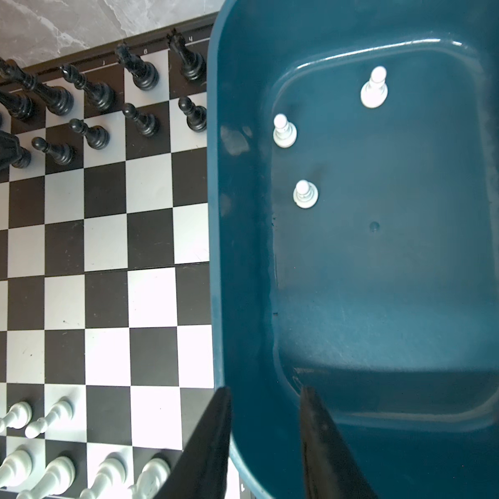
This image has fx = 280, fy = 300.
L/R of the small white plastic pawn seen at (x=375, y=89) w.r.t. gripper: Right.
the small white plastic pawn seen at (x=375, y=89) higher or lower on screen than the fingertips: Higher.
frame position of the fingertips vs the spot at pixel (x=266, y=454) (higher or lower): Higher.
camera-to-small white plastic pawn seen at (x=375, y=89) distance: 168 mm.
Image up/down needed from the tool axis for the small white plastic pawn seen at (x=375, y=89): Up.
